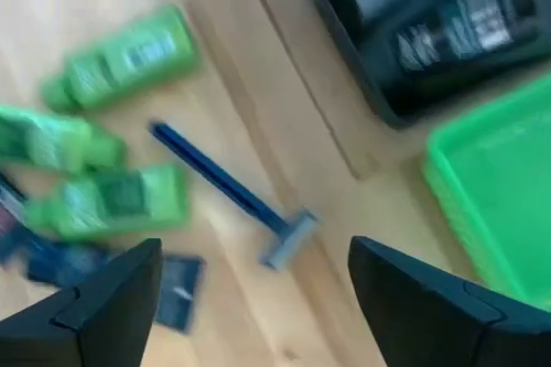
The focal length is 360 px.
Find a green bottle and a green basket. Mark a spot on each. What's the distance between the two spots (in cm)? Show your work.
Green bottle: pixel (149, 53), depth: about 20.6 cm
Green basket: pixel (504, 161), depth: about 19.6 cm
Difference across the image: about 20.7 cm
Depth difference = 20.6 - 19.6 = 1.0 cm
Distance = sqrt(difference across the image^2 + depth difference^2) = sqrt(20.7^2 + 1.0^2) = 20.7 cm
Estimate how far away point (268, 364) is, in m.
0.21
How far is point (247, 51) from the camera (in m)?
0.22
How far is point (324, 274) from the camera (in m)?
0.21
